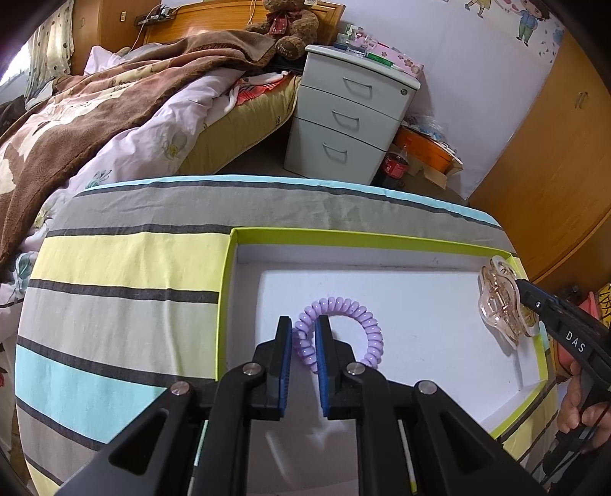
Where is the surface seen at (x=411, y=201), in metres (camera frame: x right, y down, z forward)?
(0.118, -0.067, 0.230)

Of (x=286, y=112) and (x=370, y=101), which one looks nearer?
(x=370, y=101)

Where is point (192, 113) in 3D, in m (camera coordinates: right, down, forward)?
(-0.224, -0.305, 0.372)

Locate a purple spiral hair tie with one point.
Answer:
[367, 317]

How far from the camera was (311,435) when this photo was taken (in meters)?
0.10

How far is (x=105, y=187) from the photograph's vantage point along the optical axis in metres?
0.16

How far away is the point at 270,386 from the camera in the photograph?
0.07 metres

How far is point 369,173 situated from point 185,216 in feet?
2.85

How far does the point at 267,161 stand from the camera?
39.50 inches

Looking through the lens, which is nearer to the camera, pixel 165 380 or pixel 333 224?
pixel 165 380

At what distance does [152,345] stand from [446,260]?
22.6 cm

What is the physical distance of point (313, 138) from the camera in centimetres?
83.9

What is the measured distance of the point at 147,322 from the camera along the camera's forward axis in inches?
4.50

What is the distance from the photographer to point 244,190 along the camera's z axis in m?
0.18

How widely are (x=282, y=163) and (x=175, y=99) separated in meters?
0.69

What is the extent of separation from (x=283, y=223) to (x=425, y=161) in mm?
1044

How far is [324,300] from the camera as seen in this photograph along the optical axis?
141 millimetres

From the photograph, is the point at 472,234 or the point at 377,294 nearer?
the point at 377,294
